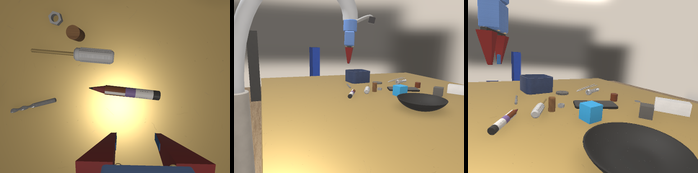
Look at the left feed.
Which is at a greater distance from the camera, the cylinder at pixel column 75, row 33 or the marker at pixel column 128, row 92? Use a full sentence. Depth comparison of the cylinder at pixel column 75, row 33 and the marker at pixel column 128, row 92: the farther is the marker.
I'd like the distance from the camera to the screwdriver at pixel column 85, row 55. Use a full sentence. The screwdriver at pixel column 85, row 55 sits 26.5cm from the camera.
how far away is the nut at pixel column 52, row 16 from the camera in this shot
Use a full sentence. The nut at pixel column 52, row 16 is at a depth of 27.0cm.
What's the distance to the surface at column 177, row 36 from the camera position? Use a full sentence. The camera sees the surface at column 177, row 36 at a depth of 28.0cm.
